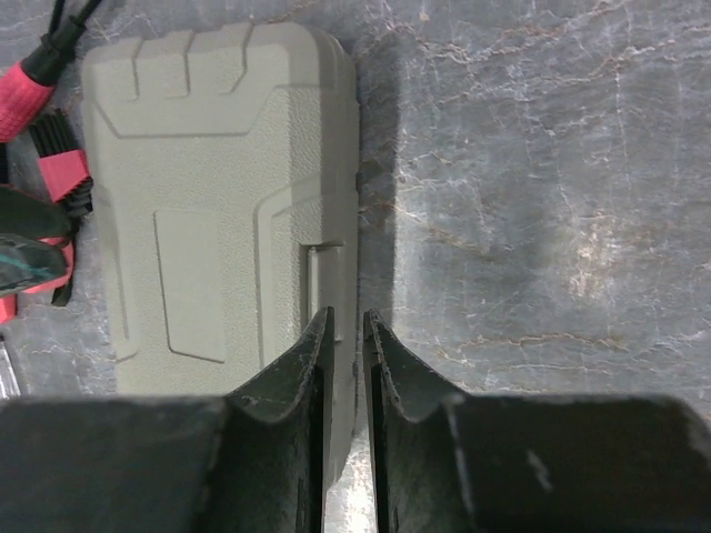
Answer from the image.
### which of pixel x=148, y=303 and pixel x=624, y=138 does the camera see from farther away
pixel x=148, y=303

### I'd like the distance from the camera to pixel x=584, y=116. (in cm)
15.7 cm

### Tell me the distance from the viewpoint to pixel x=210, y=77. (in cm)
15.9 cm

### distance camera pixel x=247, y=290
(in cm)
17.2 cm

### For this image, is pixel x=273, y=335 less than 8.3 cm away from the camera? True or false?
false

